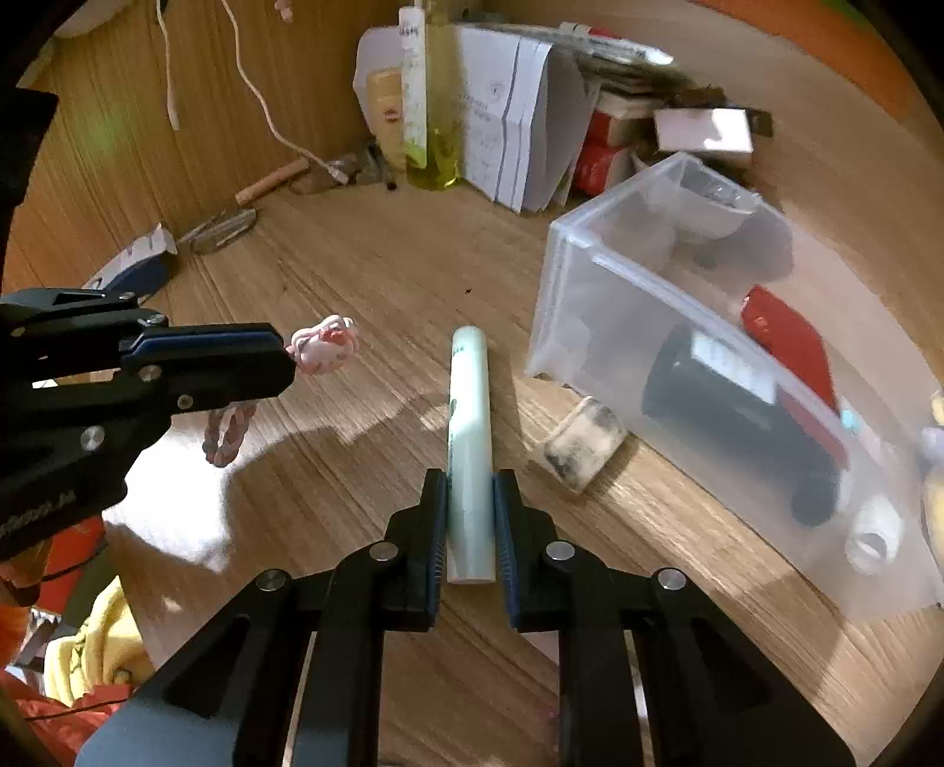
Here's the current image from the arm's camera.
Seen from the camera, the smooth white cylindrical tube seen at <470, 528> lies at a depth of 11.3 centimetres.
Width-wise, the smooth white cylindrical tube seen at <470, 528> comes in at 1.5 centimetres.
